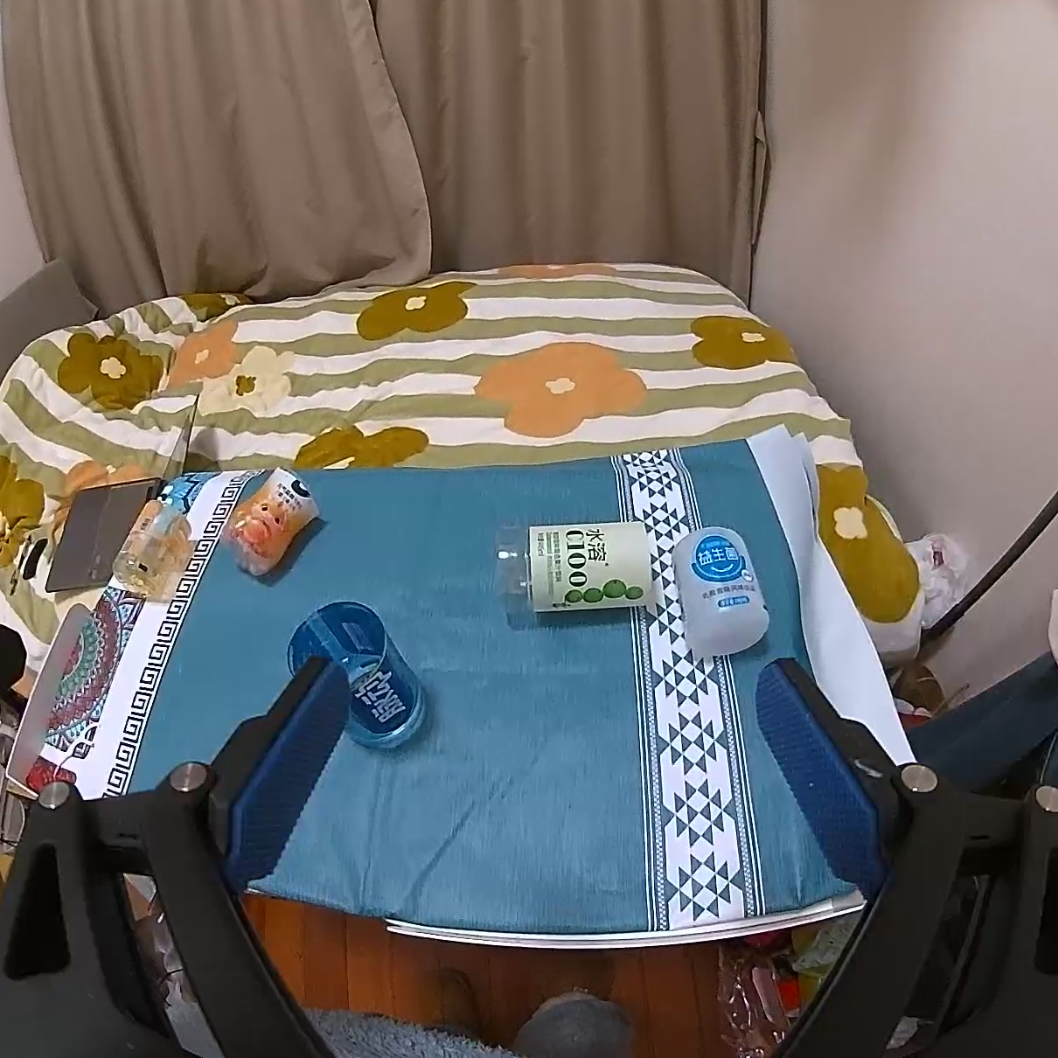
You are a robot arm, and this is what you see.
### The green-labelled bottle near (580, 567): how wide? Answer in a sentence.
I'd say 61mm.

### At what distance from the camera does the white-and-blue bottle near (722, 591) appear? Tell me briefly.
Depth: 338mm.

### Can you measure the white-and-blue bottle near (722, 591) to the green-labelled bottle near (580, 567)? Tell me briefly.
About 97mm.

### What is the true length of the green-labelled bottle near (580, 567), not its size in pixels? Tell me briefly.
close to 105mm

